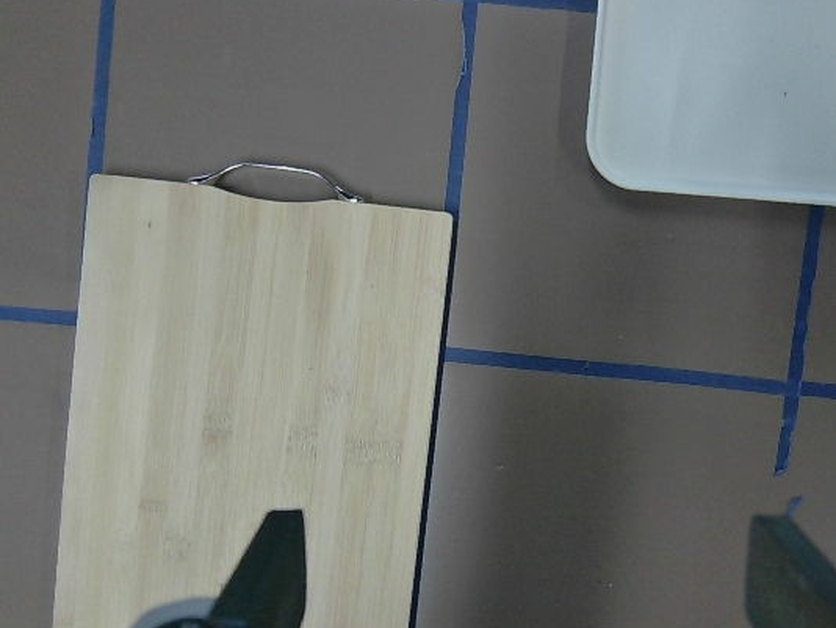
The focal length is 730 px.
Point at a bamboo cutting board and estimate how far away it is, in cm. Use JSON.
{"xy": [257, 339], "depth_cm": 47.5}
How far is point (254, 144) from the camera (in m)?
0.48
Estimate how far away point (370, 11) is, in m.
0.48
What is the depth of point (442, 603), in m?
0.49
